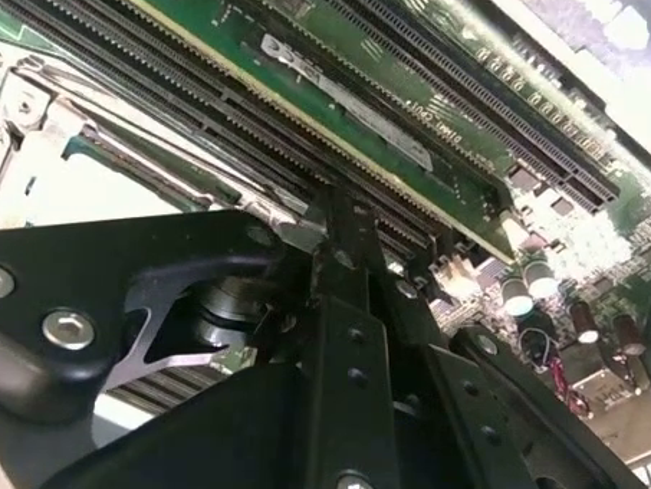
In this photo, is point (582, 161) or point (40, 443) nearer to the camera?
point (40, 443)

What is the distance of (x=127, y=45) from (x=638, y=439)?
0.186m

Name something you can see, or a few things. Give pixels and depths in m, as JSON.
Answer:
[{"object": "thin metal lever", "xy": [154, 135], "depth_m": 0.152}]

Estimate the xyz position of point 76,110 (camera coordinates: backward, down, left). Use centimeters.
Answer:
(-14.7, -3.5, 6.5)

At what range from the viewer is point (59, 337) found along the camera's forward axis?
0.230ft

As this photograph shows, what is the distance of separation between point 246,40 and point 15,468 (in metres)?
0.089

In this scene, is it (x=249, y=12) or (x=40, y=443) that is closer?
(x=40, y=443)

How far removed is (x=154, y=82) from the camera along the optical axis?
14.2 cm

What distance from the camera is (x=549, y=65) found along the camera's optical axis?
0.068 m

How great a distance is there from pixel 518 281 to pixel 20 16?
15.5cm

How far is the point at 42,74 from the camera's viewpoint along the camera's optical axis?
0.467 ft

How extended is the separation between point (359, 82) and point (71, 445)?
0.341 ft

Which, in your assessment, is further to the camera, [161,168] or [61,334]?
[161,168]

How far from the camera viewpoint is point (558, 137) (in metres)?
0.144

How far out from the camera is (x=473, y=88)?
13.2 cm

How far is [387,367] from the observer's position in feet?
0.299

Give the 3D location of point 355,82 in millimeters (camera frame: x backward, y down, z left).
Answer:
(-138, -39, -7)

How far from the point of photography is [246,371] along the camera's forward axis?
86mm
